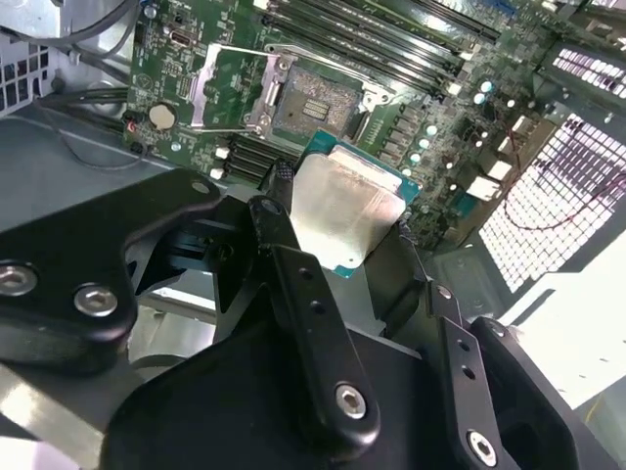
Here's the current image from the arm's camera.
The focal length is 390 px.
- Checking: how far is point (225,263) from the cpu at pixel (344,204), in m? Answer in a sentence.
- The segment joining point (225,263) and the cpu at pixel (344,204) has a length of 0.051 m.
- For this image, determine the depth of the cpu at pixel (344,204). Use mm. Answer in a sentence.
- The cpu at pixel (344,204) has a depth from the camera of 139 mm.
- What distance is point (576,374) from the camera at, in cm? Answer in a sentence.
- Point (576,374) lies at roughly 52.1 cm from the camera.
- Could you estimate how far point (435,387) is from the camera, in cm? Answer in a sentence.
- The camera is separated from point (435,387) by 8.0 cm.
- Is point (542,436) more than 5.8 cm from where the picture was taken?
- Yes
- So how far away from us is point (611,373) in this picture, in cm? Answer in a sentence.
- Relative to the camera, point (611,373) sits at a depth of 51.5 cm.
